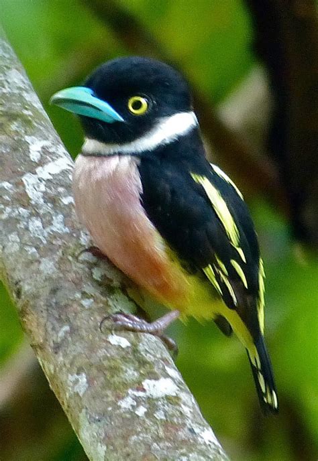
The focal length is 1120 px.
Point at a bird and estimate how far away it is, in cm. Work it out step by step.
Location: (166, 206)
Edge pixels: (99, 67), (271, 413)
Apparent size = √((271 − 99)² + (413 − 67)²) = 386 px
Actual size ≈ 13.2 cm
Depth = focal length × actual size / apparent size = 1120 × 13.2 / 386 = 38.3 cm
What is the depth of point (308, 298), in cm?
46.8
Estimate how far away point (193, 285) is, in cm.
38.6
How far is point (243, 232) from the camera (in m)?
0.397
